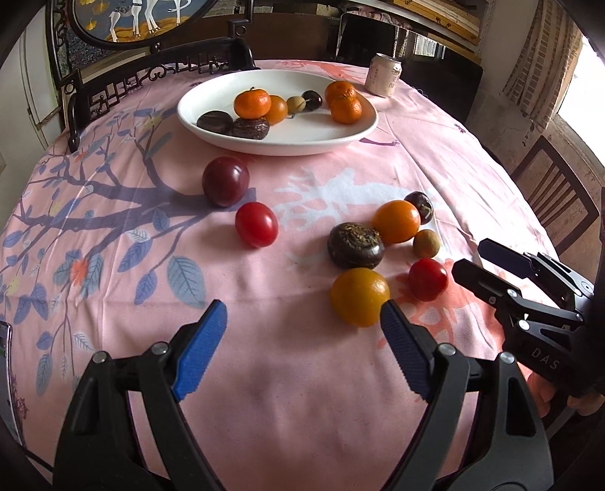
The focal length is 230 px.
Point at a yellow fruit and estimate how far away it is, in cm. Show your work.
Location: (360, 297)
Endpoints: (345, 322), (372, 270)
Span in pixels = √((372 - 345)² + (322 - 270)²) = 59 px
True span ≈ 3.5 cm
Depth = focal length · true span / span in pixels = 230 · 3.5 / 59 = 13.6 cm
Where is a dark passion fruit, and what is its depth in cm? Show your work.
Location: (356, 246)
Endpoints: (326, 246), (383, 245)
Span in pixels = √((383 - 326)² + (246 - 245)²) = 57 px
True span ≈ 4.1 cm
Depth = focal length · true span / span in pixels = 230 · 4.1 / 57 = 16.5 cm
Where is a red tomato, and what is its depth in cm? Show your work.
Location: (256, 224)
Endpoints: (242, 205), (270, 244)
Span in pixels = √((270 - 242)² + (244 - 205)²) = 48 px
True span ≈ 3.3 cm
Depth = focal length · true span / span in pixels = 230 · 3.3 / 48 = 15.8 cm
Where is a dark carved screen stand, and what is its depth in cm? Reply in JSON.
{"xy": [151, 76], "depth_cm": 29.2}
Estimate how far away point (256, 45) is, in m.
0.79
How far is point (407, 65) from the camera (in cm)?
175.0
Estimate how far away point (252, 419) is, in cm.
10.3
